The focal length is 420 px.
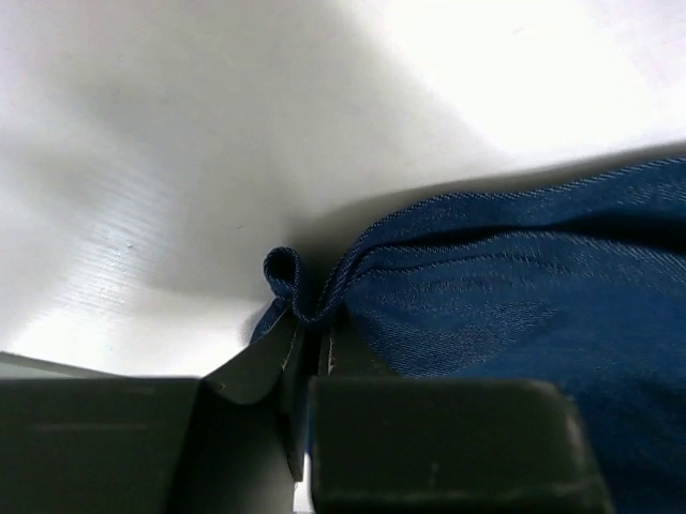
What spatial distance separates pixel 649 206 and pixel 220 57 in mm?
108

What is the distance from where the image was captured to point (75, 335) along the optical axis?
0.17 metres

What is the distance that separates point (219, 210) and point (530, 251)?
8.5 cm

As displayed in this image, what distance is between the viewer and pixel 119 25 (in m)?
0.07

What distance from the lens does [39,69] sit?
7.7 cm

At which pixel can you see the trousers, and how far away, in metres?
(515, 290), 0.124 metres

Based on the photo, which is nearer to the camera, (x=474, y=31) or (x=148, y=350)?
(x=474, y=31)

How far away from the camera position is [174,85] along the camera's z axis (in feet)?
0.26

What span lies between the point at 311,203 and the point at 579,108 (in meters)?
0.07

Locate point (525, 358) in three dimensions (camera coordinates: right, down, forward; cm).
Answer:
(6.8, 3.5, 15.0)

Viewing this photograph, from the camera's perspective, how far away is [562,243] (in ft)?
0.37

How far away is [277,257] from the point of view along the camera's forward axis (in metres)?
0.12

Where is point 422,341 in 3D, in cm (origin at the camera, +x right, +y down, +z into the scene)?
(3.0, 2.7, 14.2)

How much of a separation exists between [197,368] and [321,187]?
0.13 m

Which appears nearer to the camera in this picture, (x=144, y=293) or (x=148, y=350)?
(x=144, y=293)

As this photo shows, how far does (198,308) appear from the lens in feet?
0.50

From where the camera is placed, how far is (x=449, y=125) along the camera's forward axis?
3.60 inches

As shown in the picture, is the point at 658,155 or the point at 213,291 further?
the point at 213,291
